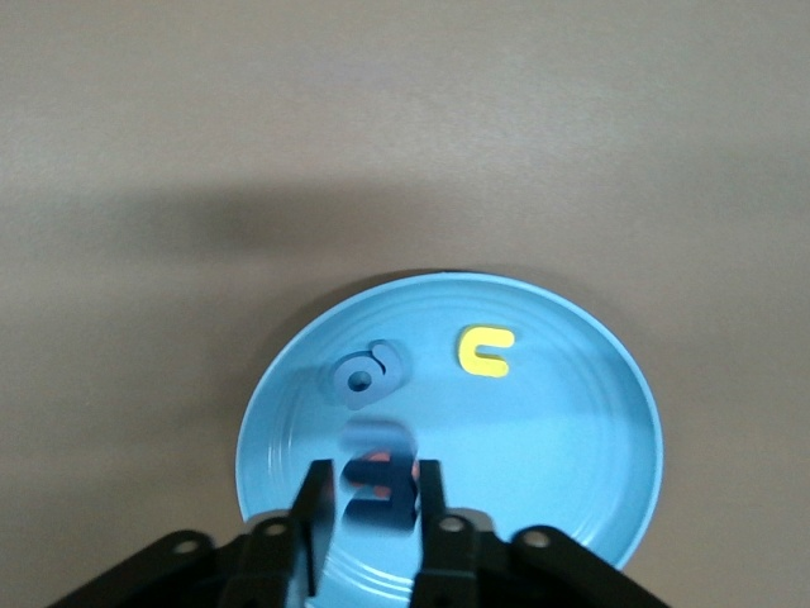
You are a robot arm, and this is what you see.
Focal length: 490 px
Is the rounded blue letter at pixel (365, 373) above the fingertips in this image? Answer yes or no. Yes
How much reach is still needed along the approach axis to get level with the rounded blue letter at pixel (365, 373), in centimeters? 6.6 cm
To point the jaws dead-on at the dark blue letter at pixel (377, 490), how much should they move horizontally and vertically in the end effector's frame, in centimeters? Left by 0.3 cm / down by 3.6 cm
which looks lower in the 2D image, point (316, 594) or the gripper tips Point (316, 594)
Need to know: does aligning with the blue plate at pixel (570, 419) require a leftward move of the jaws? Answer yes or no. No
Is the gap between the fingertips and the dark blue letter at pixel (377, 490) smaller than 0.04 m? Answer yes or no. No
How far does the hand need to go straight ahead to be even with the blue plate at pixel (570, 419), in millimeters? 73 mm
